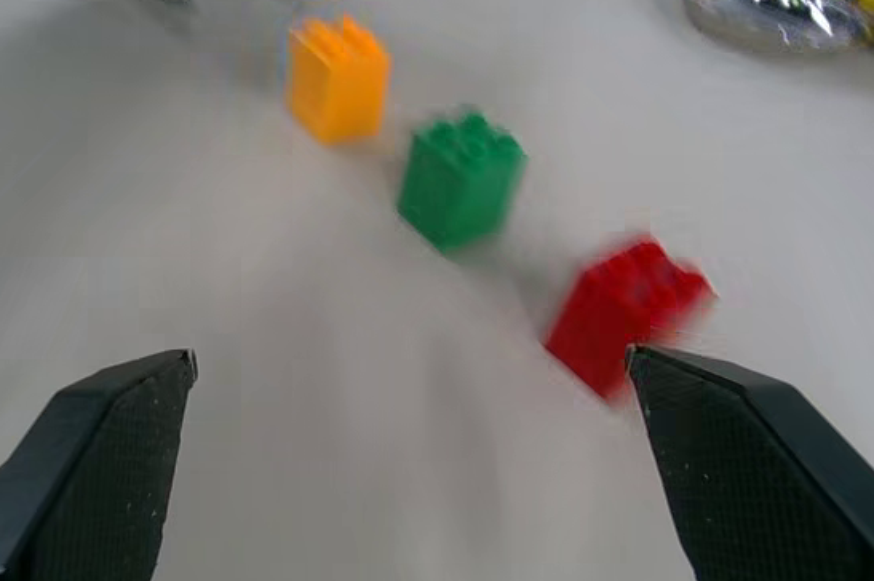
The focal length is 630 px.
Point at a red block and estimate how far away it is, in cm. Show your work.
Position in the image: (635, 297)
Edges: (567, 364), (671, 261)
Apparent size = sqrt((671 - 567)^2 + (364 - 261)^2) = 146 px
Actual size: about 4.8 cm
Depth = focal length * actual size / apparent size = 630 * 4.8 / 146 = 20.7 cm
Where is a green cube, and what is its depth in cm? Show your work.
Position in the image: (467, 162)
Edges: (434, 247), (481, 116)
Apparent size = sqrt((481 - 434)^2 + (247 - 116)^2) = 139 px
Actual size: about 5.3 cm
Depth = focal length * actual size / apparent size = 630 * 5.3 / 139 = 24.0 cm
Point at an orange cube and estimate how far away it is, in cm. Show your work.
Position in the image: (339, 66)
Edges: (335, 143), (339, 26)
Apparent size = sqrt((339 - 335)^2 + (143 - 26)^2) = 117 px
Actual size: about 5.0 cm
Depth = focal length * actual size / apparent size = 630 * 5.0 / 117 = 26.9 cm
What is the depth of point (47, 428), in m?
0.069
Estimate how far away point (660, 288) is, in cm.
19.8
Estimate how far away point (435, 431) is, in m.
0.194
